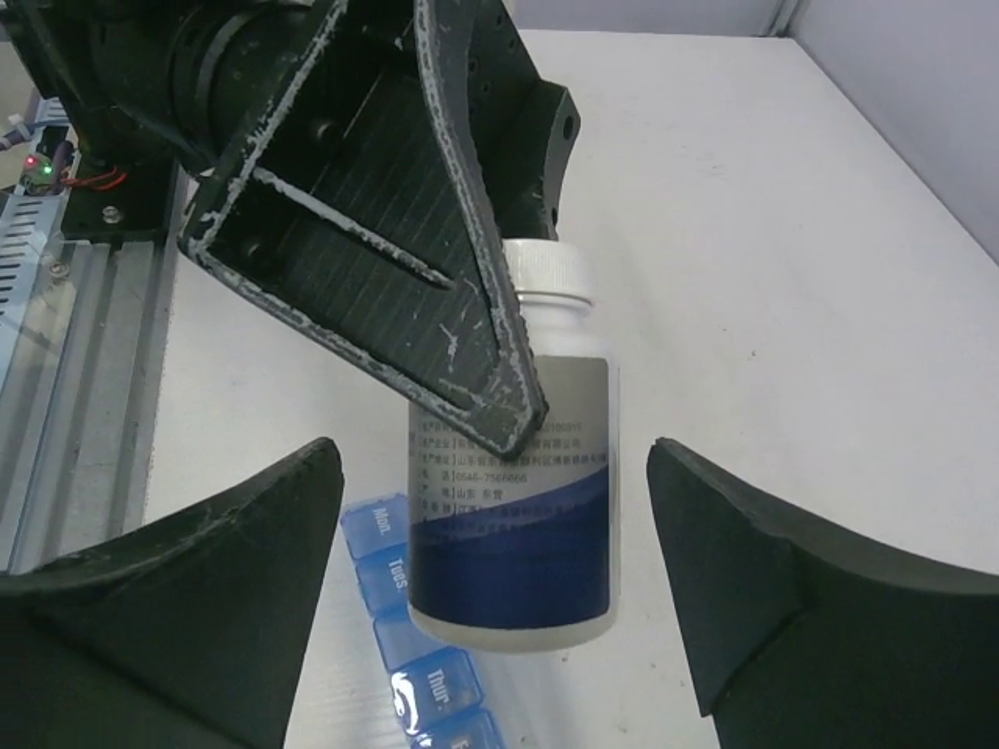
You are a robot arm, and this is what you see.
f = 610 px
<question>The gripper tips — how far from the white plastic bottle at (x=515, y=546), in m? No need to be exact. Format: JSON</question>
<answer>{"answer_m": 0.03}</answer>
